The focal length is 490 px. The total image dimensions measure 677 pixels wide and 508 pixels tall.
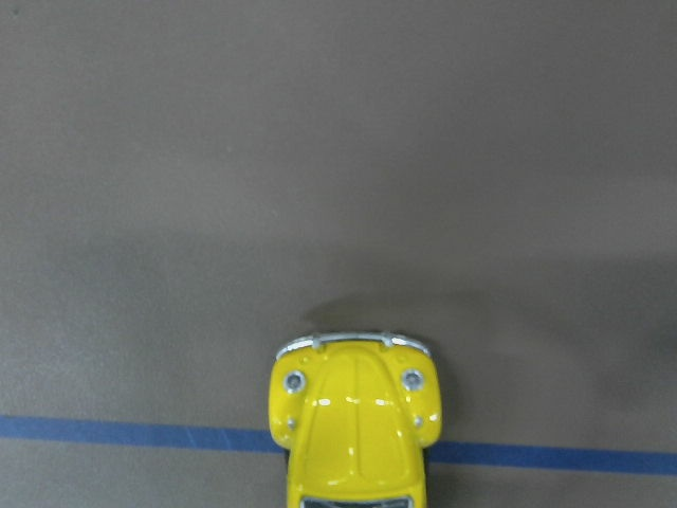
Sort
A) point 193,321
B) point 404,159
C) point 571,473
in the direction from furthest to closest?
point 571,473 > point 193,321 > point 404,159

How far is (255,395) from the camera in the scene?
158mm

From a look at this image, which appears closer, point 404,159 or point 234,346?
point 404,159

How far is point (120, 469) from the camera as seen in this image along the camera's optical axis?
17.3cm

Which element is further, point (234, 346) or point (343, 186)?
point (234, 346)

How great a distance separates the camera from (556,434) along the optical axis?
0.539 feet

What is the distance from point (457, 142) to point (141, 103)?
7.9cm

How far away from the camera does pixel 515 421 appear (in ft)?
0.532

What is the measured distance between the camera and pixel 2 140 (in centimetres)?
12.4

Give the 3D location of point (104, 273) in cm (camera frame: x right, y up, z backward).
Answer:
(-6.7, -0.5, -14.0)

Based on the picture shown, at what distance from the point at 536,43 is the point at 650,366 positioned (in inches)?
4.15

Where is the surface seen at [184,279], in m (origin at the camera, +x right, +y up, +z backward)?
(-0.044, -0.007, -0.141)

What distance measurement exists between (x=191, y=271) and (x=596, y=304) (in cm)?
11.7

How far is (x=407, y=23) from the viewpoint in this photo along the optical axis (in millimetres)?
112

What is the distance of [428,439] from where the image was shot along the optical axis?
0.437 feet

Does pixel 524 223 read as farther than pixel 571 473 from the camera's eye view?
No

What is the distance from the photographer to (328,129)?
0.402 ft

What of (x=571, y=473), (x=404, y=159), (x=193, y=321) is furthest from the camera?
(x=571, y=473)

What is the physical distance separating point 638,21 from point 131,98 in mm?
120

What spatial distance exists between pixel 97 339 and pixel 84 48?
0.083 meters

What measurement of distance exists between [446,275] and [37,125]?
4.50 inches

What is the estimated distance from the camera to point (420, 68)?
11.6cm

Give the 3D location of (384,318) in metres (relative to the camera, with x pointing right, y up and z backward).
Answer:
(0.014, -0.018, -0.146)
